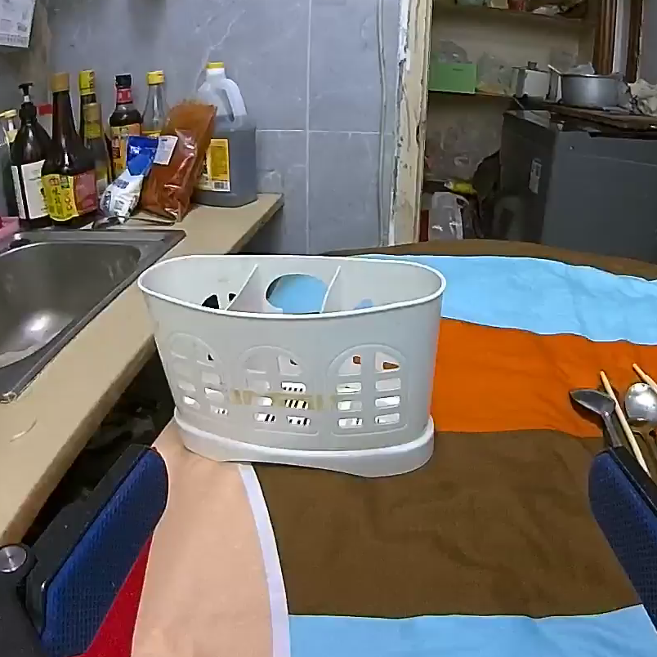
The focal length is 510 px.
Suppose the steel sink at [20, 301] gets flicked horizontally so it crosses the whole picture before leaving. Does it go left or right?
Right

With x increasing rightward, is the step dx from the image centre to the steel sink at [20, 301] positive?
No

